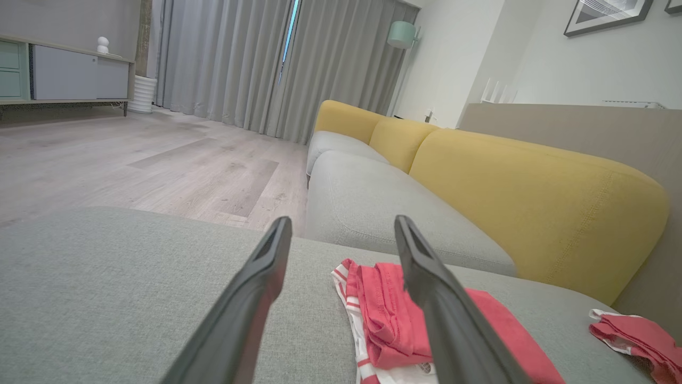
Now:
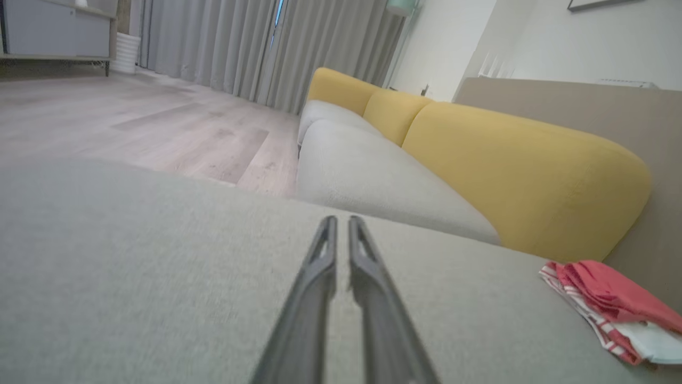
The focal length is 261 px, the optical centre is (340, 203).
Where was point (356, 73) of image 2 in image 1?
[360, 104]
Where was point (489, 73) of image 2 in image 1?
[491, 99]
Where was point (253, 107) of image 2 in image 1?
[263, 139]
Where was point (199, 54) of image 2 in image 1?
[211, 92]
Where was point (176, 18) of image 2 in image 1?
[191, 60]
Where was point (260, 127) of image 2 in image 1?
[270, 158]
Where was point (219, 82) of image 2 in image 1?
[231, 117]
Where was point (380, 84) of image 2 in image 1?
[384, 113]
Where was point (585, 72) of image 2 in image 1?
[588, 93]
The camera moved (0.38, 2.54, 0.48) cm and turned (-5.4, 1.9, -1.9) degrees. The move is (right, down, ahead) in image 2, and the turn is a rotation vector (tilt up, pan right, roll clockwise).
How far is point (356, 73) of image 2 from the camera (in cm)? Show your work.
Same point in image 1: (360, 104)
Lens distortion: small
Without the rotation = (360, 104) rotated by (5.4, -1.9, 1.9) degrees = (356, 76)
Shift in y = 76 - 73 = 3 px, too small to triangulate
Depth by eye ≈ 344.5 cm
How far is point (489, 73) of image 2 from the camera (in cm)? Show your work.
Same point in image 1: (491, 99)
Lens distortion: small
Without the rotation = (491, 99) rotated by (5.4, -1.9, 1.9) degrees = (490, 77)
Shift in y = 77 - 73 = 4 px, too small to triangulate
Depth by eye ≈ 168.8 cm
